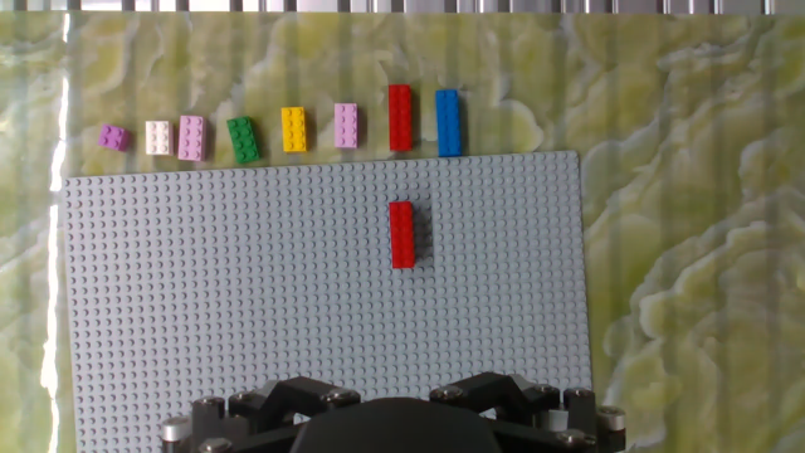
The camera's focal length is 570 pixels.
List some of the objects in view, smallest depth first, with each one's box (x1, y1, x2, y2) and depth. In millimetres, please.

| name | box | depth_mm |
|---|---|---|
| red lego brick | [389, 201, 415, 269] | 407 |
| purple lego brick | [98, 125, 131, 151] | 410 |
| green lego brick | [226, 117, 260, 164] | 412 |
| pink lego brick | [177, 116, 206, 161] | 412 |
| white lego brick | [146, 121, 175, 156] | 412 |
| yellow lego brick | [282, 107, 307, 152] | 413 |
| purple lego brick | [335, 103, 357, 148] | 415 |
| red lego brick | [389, 84, 413, 151] | 415 |
| blue lego brick | [435, 89, 463, 157] | 419 |
| gray lego baseplate | [63, 152, 591, 452] | 422 |

